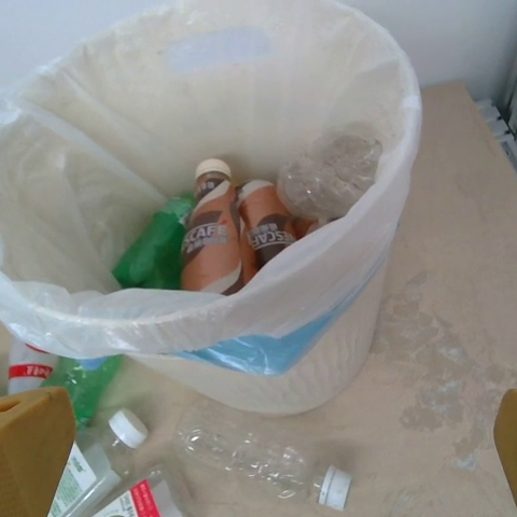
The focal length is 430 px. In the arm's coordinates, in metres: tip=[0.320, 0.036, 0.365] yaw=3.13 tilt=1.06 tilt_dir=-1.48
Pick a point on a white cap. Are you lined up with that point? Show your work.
White cap: at (335, 488)
Spot straight below the gripper: (355, 504)
Gap right in the picture: about -0.014 m
Gap up in the picture: about 0.010 m
Picture right, in the arm's axes = (cos(yaw), sin(yaw)) = (cos(3.13), sin(3.13)) = (-1.000, 0.012)
Picture up, in the arm's axes = (-sin(yaw), cos(yaw)) = (-0.012, -1.000)
Move = gap right * picture right + gap up * picture up = -0.014 * (-1.000, 0.012) + 0.010 * (-0.012, -1.000) = (0.014, -0.010) m
Target = tip + move = (0.320, 0.036) + (0.014, -0.010) = (0.334, 0.026) m
Distance to move = sqrt(0.014^2 + (-0.010)^2) = 0.017 m
Lined up (within 0.02 m)? 0.017 < 0.02, so yes
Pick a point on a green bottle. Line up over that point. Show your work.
Green bottle: at (149, 253)
Spot straight below the gripper: (355, 504)
Gap right in the picture: about -0.149 m
Gap up in the picture: about 0.175 m
Picture right, in the arm's axes = (cos(yaw), sin(yaw)) = (cos(3.13), sin(3.13)) = (-1.000, 0.012)
Picture up, in the arm's axes = (-sin(yaw), cos(yaw)) = (-0.012, -1.000)
Move = gap right * picture right + gap up * picture up = -0.149 * (-1.000, 0.012) + 0.175 * (-0.012, -1.000) = (0.147, -0.177) m
Target = tip + move = (0.320, 0.036) + (0.147, -0.177) = (0.467, -0.141) m
Distance to move = sqrt(0.147^2 + (-0.177)^2) = 0.230 m
Lined up already (within 0.02 m)? 0.230 >= 0.02, so no
